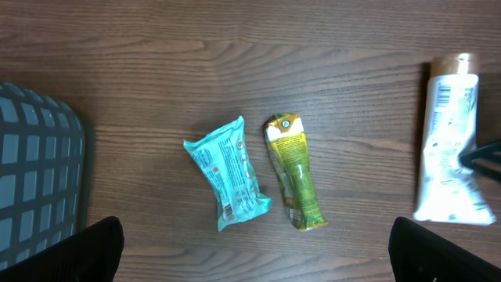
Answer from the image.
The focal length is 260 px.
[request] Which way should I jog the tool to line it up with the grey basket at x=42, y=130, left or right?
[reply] Left for the grey basket at x=42, y=130.
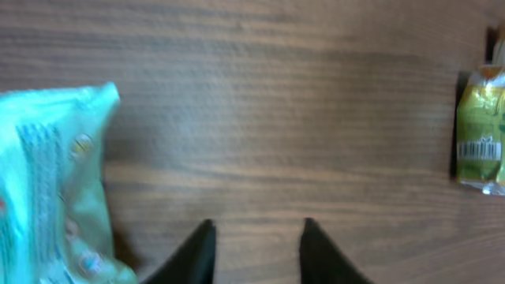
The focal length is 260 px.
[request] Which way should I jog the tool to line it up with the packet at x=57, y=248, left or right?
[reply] Left for the packet at x=57, y=248.
